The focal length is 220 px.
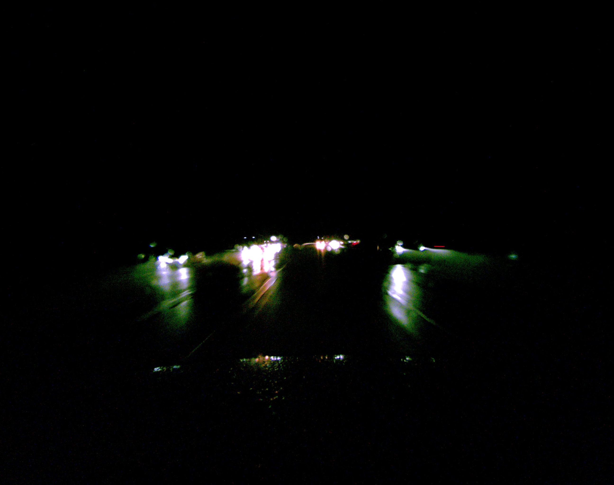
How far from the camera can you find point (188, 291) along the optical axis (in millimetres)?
7834

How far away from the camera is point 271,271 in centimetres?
1302

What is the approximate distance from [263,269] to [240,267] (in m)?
2.66

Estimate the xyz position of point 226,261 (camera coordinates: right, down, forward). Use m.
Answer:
(-8.47, 1.70, 22.27)

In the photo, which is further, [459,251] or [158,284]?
[459,251]

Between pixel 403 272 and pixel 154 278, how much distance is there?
13.4 meters

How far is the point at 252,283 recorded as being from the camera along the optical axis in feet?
30.3

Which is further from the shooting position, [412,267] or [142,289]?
[412,267]

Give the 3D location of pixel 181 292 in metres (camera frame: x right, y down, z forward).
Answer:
(-4.57, 1.71, 7.79)

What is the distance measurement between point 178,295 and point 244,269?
6627 mm

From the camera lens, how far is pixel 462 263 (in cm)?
1432

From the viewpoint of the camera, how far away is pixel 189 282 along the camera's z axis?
9.86 m

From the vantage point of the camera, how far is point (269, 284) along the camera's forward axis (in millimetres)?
8983

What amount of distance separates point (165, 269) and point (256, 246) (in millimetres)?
29590

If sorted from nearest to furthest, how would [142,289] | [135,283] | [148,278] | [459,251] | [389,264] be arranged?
1. [142,289]
2. [135,283]
3. [148,278]
4. [389,264]
5. [459,251]

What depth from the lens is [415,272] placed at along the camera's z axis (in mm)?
10887

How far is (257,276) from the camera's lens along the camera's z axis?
11094 millimetres

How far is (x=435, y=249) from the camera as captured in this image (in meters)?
20.1

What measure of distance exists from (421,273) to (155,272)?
16840mm

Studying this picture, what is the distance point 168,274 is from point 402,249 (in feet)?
57.2

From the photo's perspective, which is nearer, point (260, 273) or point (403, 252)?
point (260, 273)

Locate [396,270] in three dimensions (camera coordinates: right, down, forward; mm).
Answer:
(4850, 1426, 11899)

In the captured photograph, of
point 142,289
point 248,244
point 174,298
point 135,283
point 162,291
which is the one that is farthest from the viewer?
point 248,244
